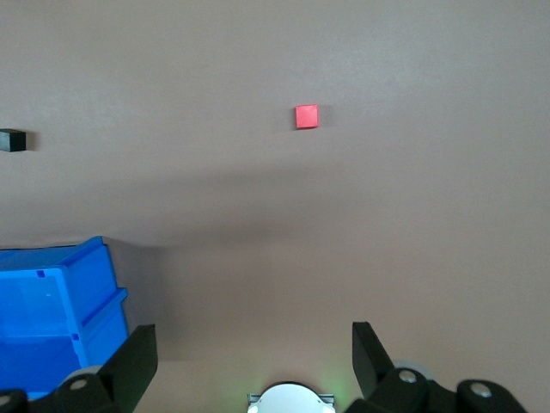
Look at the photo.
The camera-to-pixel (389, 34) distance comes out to 51 cm.
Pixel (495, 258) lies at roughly 59 cm from the camera.
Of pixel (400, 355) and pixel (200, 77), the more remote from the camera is pixel (400, 355).
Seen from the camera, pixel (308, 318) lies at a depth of 66 cm.
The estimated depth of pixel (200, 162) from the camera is 60 cm.
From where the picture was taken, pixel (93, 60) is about 57 cm away.
